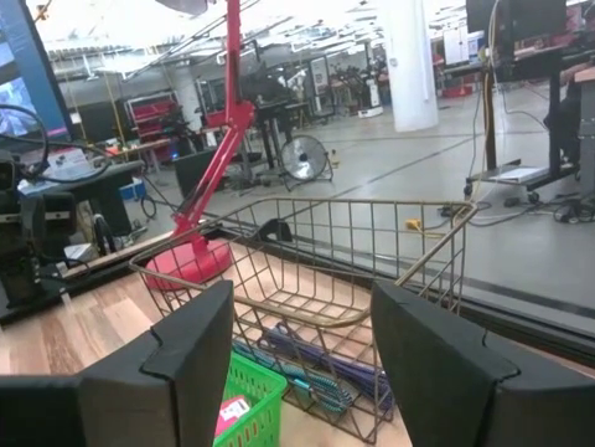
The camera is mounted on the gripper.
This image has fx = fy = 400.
Pixel (325, 266) is at a depth of 0.6 metres.
Measured from the camera, pixel (506, 253) is 2.4 metres away.
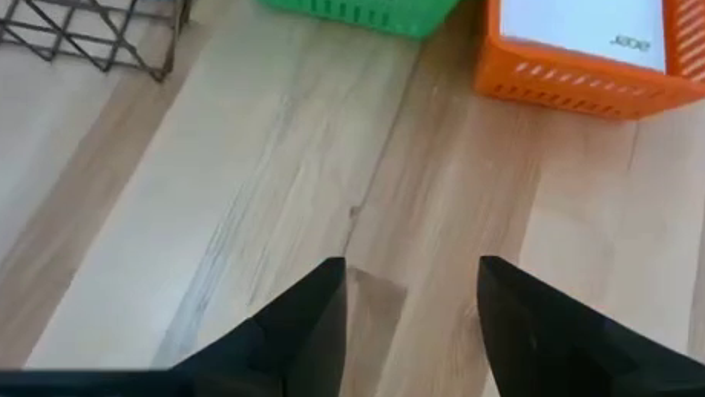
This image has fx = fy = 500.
Pixel (131, 351) is at a depth of 0.2 metres.
Measured from the camera, pixel (8, 344) is 0.2 metres away.
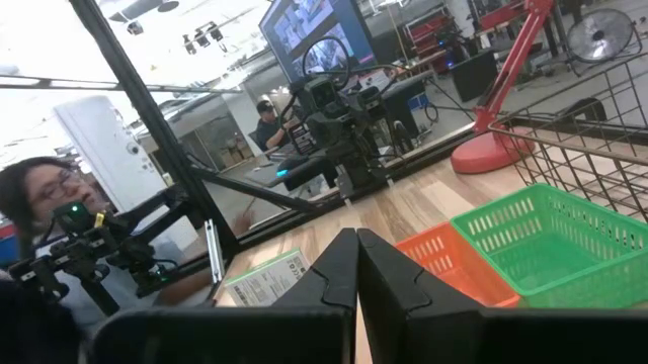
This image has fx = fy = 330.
Pixel (124, 194) is at a depth of 3.6 metres.
Measured from the camera, pixel (487, 187) is 0.5 metres away.
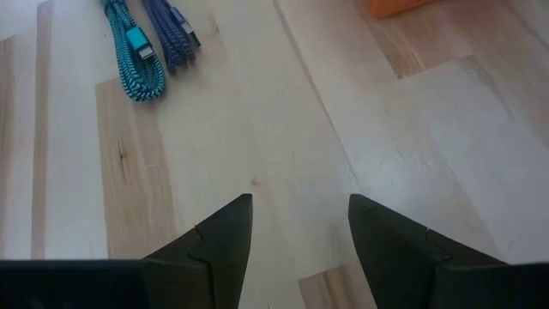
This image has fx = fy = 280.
Pixel (39, 86) is at a depth of 0.2 metres.
Measured from the camera, pixel (371, 267) is 0.1 metres away.
